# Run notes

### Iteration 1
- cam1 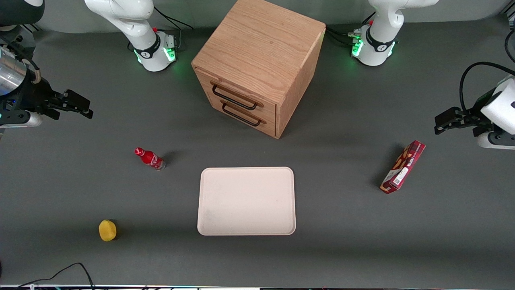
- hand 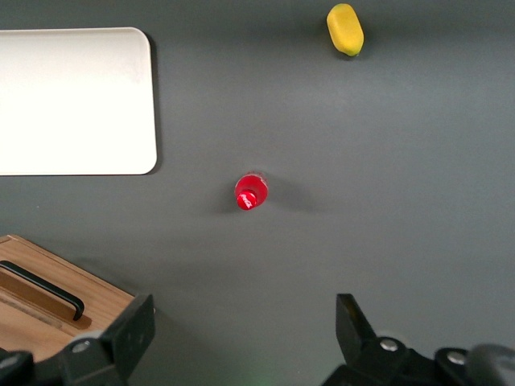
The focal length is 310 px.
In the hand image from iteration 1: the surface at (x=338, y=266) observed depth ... 0.64 meters

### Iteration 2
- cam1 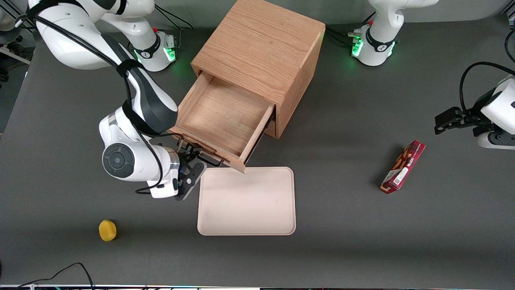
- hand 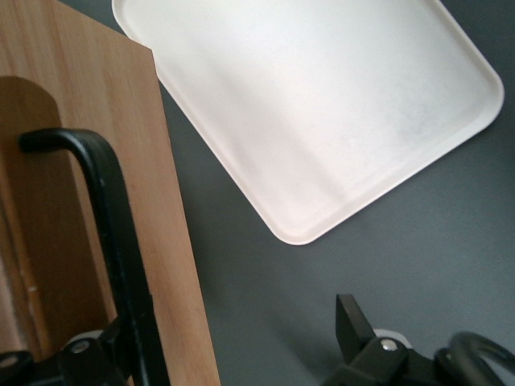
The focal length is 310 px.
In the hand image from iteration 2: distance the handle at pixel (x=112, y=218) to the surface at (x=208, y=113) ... 0.29 meters
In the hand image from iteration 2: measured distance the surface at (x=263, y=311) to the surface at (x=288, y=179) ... 0.18 meters
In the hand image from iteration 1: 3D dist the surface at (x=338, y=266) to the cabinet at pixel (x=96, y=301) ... 0.48 meters
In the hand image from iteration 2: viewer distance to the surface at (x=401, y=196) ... 0.33 meters
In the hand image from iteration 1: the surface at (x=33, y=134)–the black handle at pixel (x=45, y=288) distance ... 0.30 meters
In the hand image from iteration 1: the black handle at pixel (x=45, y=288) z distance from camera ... 0.52 meters
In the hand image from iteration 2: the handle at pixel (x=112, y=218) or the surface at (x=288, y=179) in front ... the handle at pixel (x=112, y=218)
